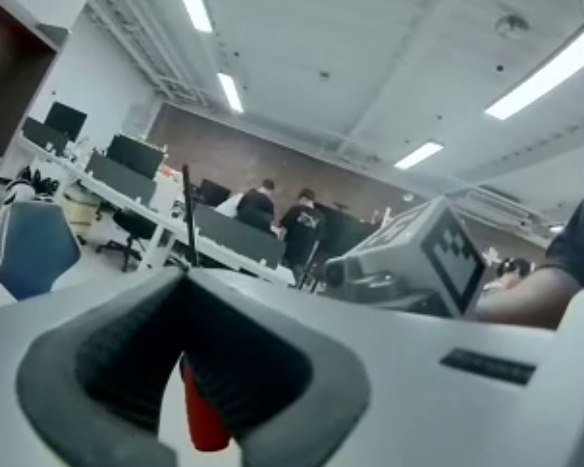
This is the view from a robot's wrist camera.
what depth is the point at (328, 149) at
1) 4.75 m 2) 2.81 m 3) 1.66 m
=> 1
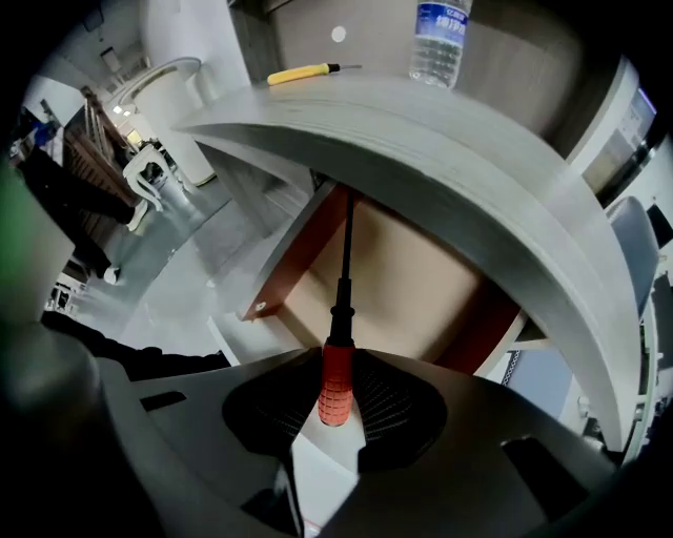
what depth is the open wooden drawer @ (405, 289) at
1) 0.26 m 2) 0.08 m 3) 0.15 m 4) 0.47 m
=> 3
